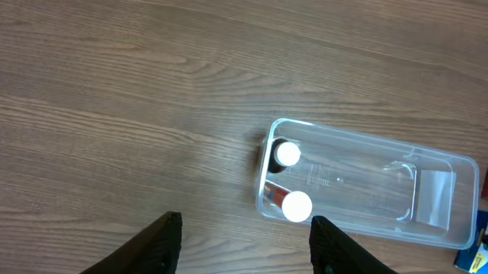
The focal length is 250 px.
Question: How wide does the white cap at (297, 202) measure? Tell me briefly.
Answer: Looks like 3.4 cm.

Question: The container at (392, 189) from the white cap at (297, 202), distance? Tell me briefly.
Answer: Around 26.8 cm.

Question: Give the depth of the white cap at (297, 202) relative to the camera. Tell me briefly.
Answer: Depth: 27.5 cm.

